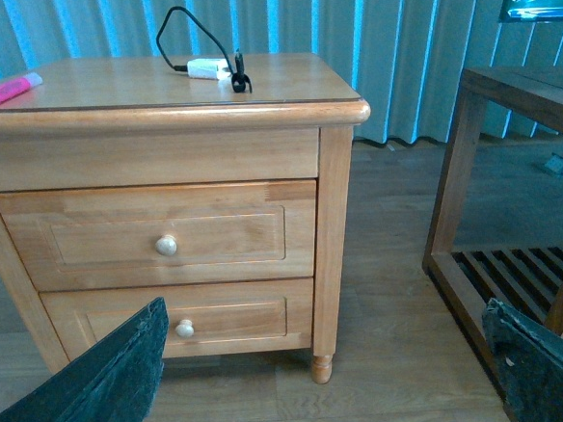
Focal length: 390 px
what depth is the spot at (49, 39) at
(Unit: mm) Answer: 1335
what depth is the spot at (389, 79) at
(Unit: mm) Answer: 1511
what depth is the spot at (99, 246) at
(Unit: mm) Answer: 478
